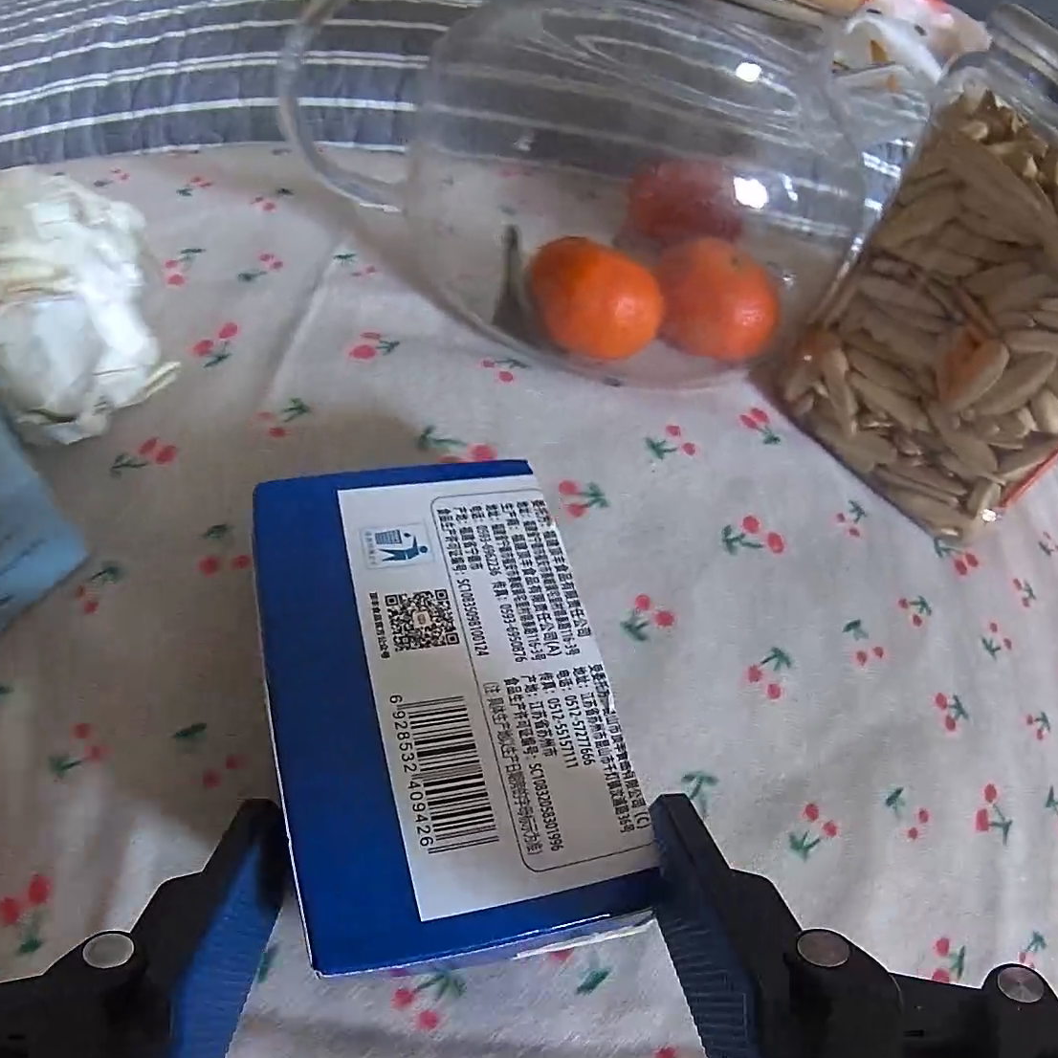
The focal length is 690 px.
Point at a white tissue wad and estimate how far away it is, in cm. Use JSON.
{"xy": [44, 260], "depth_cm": 11.4}
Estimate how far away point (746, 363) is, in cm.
18.6
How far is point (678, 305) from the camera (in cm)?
16.7
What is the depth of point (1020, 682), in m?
0.160
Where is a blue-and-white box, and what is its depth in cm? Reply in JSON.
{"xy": [464, 804], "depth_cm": 9.9}
